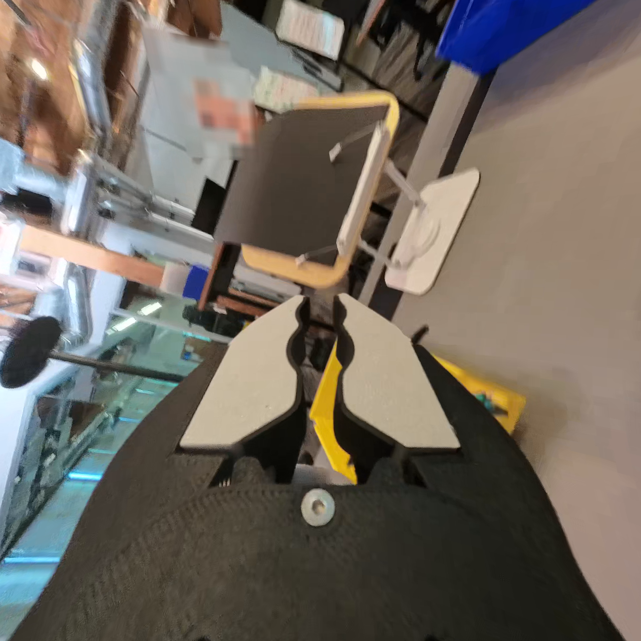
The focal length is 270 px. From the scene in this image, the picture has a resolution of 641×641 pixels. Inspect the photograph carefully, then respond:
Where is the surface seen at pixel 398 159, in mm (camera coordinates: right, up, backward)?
(735, 1512, -2524)

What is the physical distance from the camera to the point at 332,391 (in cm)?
52.8

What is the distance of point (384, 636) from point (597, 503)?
300 mm

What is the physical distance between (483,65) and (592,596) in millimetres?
726

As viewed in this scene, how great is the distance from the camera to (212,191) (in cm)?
165.9

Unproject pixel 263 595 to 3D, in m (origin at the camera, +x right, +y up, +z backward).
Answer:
(-0.008, -0.040, -0.040)

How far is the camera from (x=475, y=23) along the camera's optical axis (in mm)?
418

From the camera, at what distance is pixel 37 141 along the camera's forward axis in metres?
2.978

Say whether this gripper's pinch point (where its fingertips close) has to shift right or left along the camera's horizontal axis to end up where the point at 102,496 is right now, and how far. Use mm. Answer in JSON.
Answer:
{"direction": "left", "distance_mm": 44}

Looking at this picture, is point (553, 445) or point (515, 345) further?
point (515, 345)

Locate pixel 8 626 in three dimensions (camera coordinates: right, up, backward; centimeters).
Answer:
(-348.0, -341.0, -299.7)

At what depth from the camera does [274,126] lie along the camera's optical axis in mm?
563

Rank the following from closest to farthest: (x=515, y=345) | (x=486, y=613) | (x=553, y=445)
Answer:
(x=486, y=613) → (x=553, y=445) → (x=515, y=345)

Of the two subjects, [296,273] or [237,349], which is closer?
[237,349]

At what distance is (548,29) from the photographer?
1.305ft

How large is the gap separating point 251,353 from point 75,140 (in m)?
4.609

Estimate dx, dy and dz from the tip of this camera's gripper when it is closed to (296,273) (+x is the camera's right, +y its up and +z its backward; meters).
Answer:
(-0.043, 0.073, -0.340)

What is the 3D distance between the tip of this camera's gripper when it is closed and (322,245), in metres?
0.341

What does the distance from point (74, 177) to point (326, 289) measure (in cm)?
257.5

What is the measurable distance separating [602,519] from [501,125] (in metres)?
0.526

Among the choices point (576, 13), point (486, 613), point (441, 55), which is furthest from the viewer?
point (441, 55)

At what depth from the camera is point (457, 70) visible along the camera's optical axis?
0.605 metres

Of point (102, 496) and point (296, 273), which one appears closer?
point (102, 496)

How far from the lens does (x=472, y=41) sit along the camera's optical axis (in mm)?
451

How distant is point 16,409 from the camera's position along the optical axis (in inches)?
95.98

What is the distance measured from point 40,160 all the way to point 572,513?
4575 millimetres

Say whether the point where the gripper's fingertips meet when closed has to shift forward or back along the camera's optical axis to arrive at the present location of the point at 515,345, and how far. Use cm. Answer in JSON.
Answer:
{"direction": "forward", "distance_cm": 17.0}
